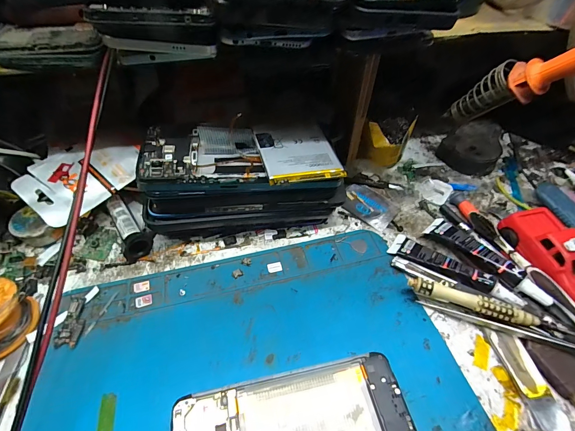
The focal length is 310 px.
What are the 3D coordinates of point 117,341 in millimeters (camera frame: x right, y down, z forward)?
(-128, 95, 236)

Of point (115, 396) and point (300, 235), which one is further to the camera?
point (300, 235)

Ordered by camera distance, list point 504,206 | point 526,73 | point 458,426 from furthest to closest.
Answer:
point 504,206 > point 526,73 > point 458,426

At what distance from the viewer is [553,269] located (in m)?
0.261

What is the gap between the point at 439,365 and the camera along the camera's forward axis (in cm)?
22.8

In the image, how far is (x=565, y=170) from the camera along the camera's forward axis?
373 mm

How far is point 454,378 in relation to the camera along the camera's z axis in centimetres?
22.3

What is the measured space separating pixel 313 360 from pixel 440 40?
287 mm

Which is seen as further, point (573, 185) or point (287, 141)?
point (573, 185)

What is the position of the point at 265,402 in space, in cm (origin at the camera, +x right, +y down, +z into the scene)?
(-1.5, 12.5, 20.9)

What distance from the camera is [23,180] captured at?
11.07 inches

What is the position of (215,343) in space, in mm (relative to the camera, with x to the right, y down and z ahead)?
(-54, 97, 235)

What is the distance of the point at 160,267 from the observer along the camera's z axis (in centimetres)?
27.9

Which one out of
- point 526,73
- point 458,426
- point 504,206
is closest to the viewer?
point 458,426

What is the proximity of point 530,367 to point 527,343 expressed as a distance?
0.059 ft

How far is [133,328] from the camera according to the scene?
0.242 m

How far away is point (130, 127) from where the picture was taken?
0.327 meters

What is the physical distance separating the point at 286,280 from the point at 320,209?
70 millimetres

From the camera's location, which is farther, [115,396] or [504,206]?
[504,206]

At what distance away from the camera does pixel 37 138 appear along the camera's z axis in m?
0.309

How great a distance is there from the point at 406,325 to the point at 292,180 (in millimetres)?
146

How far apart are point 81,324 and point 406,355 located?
24.8cm

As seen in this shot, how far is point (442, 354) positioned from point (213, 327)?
17.3cm
